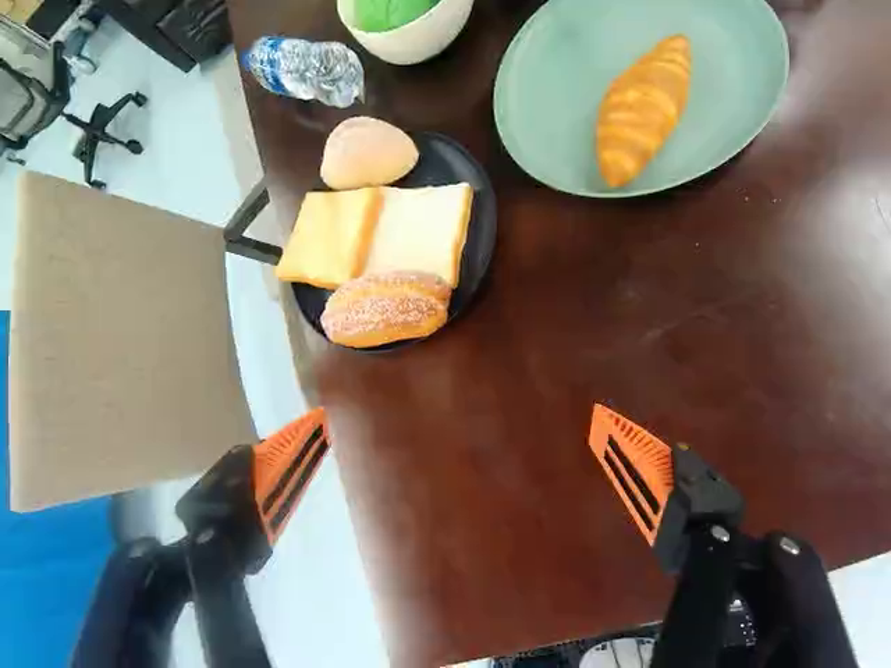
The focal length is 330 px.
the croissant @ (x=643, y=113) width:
6.8 cm
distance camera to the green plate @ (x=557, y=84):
34.0 cm
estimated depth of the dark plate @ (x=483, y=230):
33.7 cm
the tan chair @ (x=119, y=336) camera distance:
45.9 cm
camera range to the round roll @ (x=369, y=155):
34.9 cm
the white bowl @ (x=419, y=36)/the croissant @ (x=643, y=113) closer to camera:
the croissant
